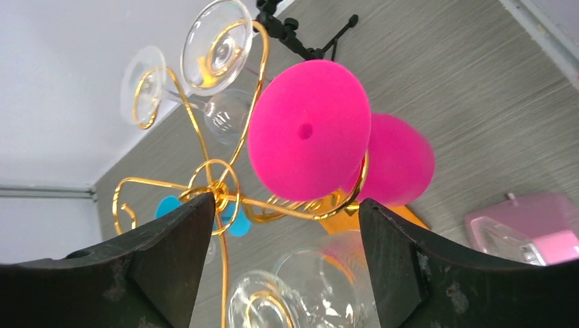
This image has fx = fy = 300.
how far away is point (375, 224) from the camera in this shot
(Unit: cm) Digits only.
11.1

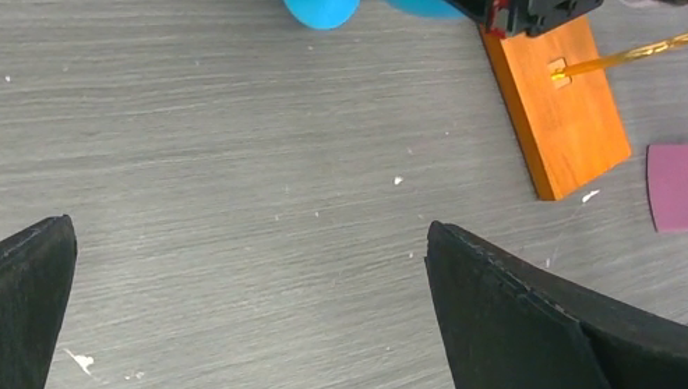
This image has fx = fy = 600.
how far away is point (170, 137) from the camera in this shot
(Unit: cm) Digits only.
41.1

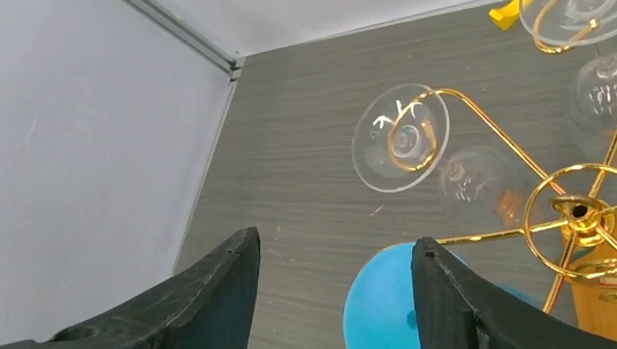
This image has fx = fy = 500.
how far away is point (283, 182) from the camera in this shot
(Unit: cm) Digits only.
85.5

